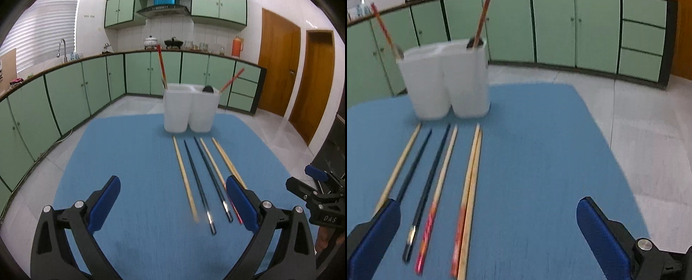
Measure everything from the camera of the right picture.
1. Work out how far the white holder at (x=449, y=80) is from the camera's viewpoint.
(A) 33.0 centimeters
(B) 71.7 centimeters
A
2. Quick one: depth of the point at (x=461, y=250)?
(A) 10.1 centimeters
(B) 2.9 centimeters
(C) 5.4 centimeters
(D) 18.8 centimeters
D
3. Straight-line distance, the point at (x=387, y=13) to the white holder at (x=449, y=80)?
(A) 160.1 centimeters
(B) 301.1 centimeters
A
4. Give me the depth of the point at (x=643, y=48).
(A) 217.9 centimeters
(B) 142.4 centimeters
B
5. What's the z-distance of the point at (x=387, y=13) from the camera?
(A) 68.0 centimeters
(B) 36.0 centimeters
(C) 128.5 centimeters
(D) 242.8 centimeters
C
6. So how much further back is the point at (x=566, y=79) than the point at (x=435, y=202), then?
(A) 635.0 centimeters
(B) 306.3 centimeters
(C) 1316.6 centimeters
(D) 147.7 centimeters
D
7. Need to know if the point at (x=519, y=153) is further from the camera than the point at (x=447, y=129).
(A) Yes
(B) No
B
